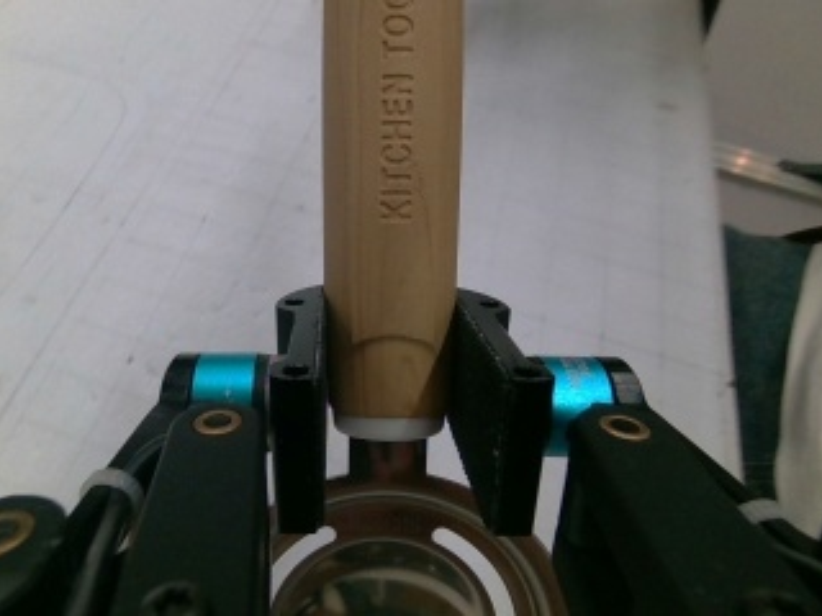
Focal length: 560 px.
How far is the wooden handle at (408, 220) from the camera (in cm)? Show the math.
True size ≈ 2.2 cm
Endpoints: (324, 220), (455, 220)
Size in pixels = 455 - 324 = 131 px
Depth = focal length * true size / size in pixels = 560 * 2.2 / 131 = 9.4 cm
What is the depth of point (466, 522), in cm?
9.3
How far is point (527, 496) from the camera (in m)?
0.08
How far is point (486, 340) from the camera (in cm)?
8.4
